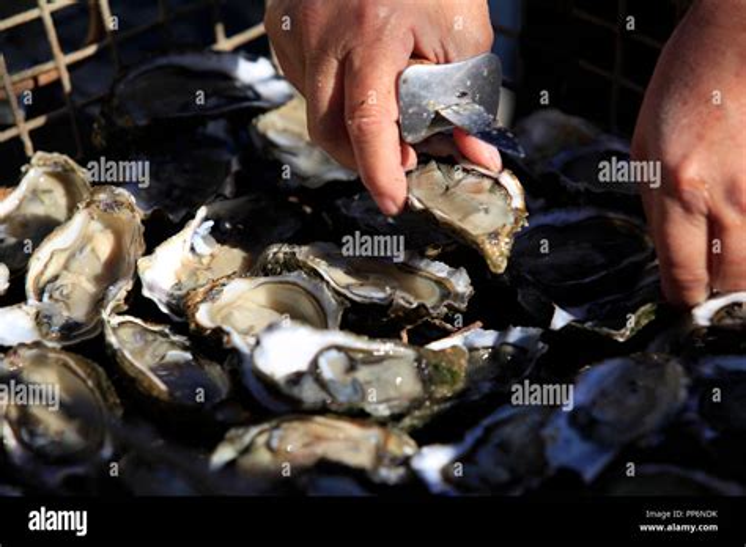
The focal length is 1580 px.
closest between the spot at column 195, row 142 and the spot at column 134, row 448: spot at column 134, row 448
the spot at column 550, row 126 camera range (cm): 92.5
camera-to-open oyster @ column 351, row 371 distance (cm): 71.8
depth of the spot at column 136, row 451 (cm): 71.0
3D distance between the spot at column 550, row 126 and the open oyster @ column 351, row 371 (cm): 27.0
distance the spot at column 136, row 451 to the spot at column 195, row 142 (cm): 26.2
